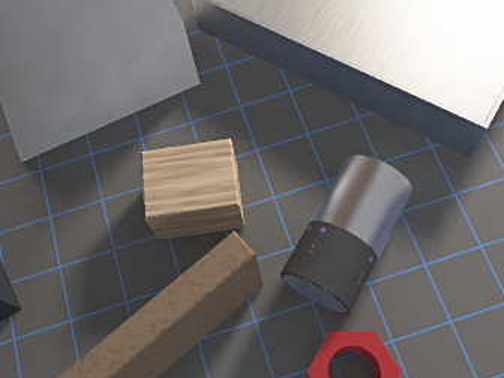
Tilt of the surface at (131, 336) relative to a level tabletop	0°
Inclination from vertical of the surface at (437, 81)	90°
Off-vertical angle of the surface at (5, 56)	63°
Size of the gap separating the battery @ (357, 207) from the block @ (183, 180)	28 mm
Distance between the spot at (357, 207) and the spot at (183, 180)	76 mm
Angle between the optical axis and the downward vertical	23°
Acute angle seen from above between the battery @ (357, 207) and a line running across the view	60°
